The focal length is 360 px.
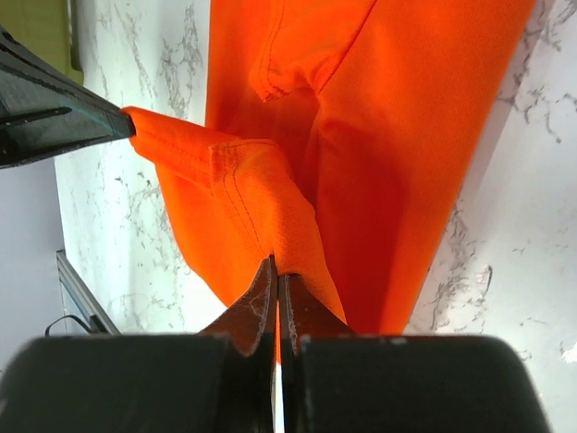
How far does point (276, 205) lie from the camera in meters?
0.151

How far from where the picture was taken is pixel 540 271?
0.155 meters

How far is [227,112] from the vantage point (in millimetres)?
260

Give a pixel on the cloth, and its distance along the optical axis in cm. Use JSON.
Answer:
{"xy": [267, 199], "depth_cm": 15.7}

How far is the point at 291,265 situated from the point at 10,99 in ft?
0.628

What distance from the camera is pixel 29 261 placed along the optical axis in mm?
757

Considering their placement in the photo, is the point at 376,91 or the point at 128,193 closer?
the point at 376,91

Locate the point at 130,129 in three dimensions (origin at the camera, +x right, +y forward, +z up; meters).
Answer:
(-0.100, 0.227, 0.055)

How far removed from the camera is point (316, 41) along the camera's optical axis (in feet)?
0.598

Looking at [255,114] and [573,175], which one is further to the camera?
[255,114]

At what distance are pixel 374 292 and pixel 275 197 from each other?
0.079 metres

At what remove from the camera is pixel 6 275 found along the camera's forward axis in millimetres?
736

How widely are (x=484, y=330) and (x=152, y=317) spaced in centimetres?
41.5

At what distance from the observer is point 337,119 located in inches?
7.24

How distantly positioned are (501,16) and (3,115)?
25.3 centimetres

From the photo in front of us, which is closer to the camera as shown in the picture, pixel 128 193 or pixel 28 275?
pixel 128 193

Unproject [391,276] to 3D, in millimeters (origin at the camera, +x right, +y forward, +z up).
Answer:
(52, 184, -30)

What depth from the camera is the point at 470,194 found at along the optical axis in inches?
6.62
